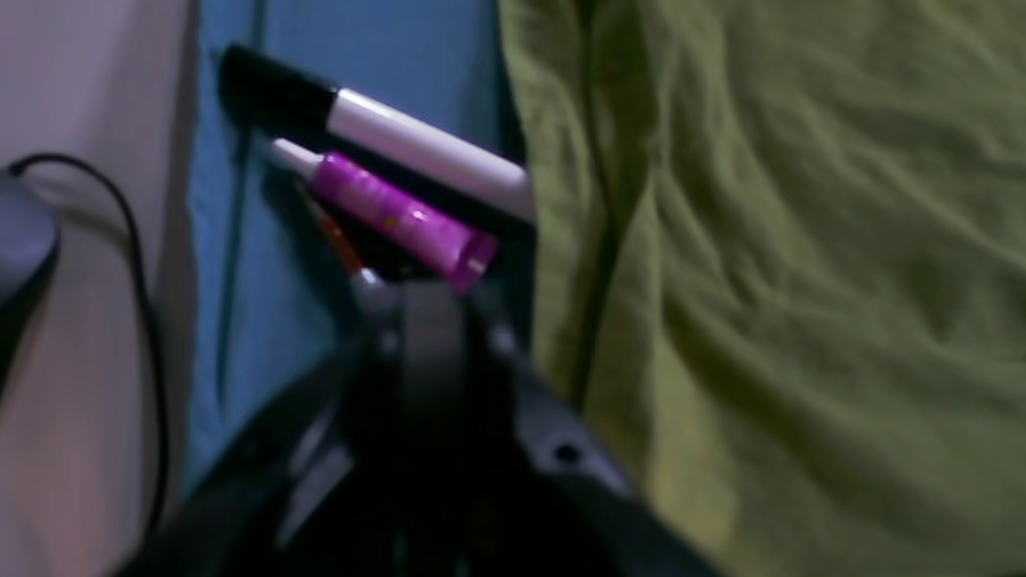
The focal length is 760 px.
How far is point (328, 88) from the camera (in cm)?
26.7
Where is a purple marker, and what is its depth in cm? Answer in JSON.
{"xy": [445, 241], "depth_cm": 26.7}
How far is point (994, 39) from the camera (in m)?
0.35
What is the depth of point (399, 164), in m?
0.27
